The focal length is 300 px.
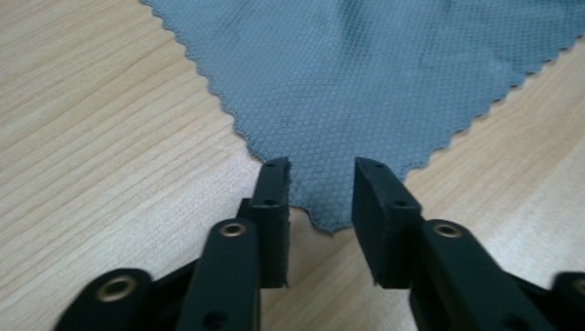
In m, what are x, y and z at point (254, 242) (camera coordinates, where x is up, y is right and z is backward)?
(-0.017, -0.008, -0.066)

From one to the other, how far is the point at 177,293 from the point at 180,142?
0.272ft

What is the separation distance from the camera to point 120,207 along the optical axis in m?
0.122

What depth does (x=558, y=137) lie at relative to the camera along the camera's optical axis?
5.20 inches

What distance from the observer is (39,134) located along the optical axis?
0.137 meters

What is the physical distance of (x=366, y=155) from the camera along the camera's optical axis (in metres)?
0.130

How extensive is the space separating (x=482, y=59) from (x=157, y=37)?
0.171 meters

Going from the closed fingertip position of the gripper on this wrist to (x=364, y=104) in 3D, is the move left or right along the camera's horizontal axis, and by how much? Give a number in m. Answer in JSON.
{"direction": "right", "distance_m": 0.024}

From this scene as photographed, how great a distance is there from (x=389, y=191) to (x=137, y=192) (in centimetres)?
10.1

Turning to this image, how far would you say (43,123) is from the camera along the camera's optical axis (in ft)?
0.459

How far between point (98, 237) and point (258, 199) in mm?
81

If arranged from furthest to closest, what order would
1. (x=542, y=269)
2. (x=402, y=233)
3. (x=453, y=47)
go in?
1. (x=453, y=47)
2. (x=542, y=269)
3. (x=402, y=233)

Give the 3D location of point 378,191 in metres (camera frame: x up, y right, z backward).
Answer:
(-0.007, 0.022, -0.078)

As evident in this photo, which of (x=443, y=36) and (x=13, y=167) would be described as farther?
(x=443, y=36)

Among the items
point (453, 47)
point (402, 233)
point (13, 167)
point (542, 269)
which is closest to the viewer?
point (402, 233)

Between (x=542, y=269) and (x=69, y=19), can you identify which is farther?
(x=69, y=19)

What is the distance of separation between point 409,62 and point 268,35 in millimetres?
75

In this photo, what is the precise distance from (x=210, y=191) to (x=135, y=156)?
0.039 m

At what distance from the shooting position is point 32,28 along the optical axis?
167mm

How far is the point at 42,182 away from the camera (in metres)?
0.127

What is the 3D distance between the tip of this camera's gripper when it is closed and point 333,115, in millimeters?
41

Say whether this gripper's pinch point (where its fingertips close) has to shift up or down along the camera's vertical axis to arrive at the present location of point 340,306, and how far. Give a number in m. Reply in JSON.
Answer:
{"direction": "down", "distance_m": 0.042}

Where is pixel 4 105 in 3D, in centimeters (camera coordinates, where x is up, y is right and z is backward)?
(2.9, -14.0, -14.5)

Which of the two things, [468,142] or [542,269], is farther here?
[468,142]

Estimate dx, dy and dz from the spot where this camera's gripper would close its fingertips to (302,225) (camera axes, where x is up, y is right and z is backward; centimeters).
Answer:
(-1.6, -0.6, -0.4)

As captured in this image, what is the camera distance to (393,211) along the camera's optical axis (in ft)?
0.230

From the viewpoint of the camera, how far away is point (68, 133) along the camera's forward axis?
0.137 m
